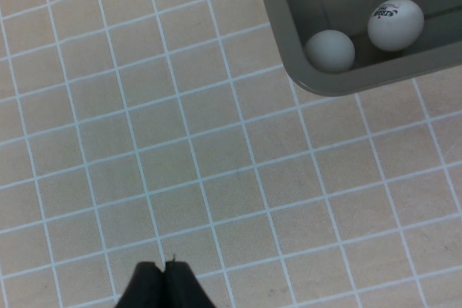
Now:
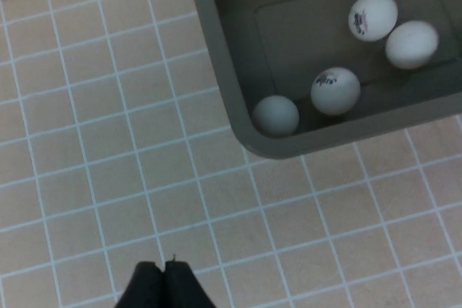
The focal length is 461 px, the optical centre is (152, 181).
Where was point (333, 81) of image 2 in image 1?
[394, 12]
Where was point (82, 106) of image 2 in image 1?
[121, 49]
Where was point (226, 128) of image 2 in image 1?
[275, 67]
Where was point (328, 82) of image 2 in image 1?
[388, 14]
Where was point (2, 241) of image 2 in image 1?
[46, 188]
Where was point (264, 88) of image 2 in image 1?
[317, 23]
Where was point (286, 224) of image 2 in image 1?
[338, 168]
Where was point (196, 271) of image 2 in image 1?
[242, 216]
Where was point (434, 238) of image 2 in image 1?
out of view
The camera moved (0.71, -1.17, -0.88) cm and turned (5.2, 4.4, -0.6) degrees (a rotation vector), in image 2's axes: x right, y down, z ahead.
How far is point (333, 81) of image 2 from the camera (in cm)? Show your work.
In image 1: (394, 12)
Lens distortion: small
Without the rotation = (394, 12) rotated by (-5.2, -4.4, 0.6) degrees = (346, 65)
Disparity in y = 65 - 81 = -16 px
Pixels from centre = 65 - 181 = -116 px
Depth = (focal length * move down - pixels from centre * move ahead) / disparity = (461 * (-1.17) - (-116) * (-0.88)) / (-16) = (-539.37 - 102.08) / (-16) = -641.45 / (-16) = 40.1 cm
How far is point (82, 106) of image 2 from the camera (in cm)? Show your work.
In image 1: (121, 49)
Lens distortion: small
Without the rotation = (121, 49) rotated by (-5.2, -4.4, 0.6) degrees = (87, 92)
Disparity in y = 92 - 106 = -14 px
Pixels from centre = 92 - 181 = -89 px
Depth = (focal length * move down - pixels from centre * move ahead) / disparity = (461 * (-1.17) - (-89) * (-0.88)) / (-14) = (-539.37 - 78.32) / (-14) = -617.69 / (-14) = 44.1 cm
